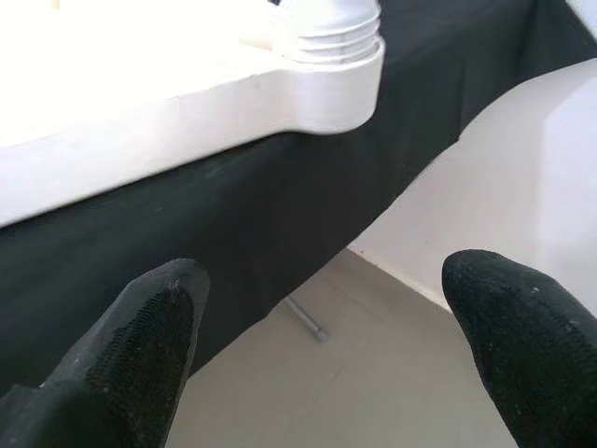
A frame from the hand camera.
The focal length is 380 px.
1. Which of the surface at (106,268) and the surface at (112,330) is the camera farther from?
The surface at (106,268).
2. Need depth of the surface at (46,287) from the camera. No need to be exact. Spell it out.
Seventeen centimetres.
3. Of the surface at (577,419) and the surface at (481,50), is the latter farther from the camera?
Yep.
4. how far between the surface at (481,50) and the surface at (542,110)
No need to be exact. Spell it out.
Eighteen centimetres.
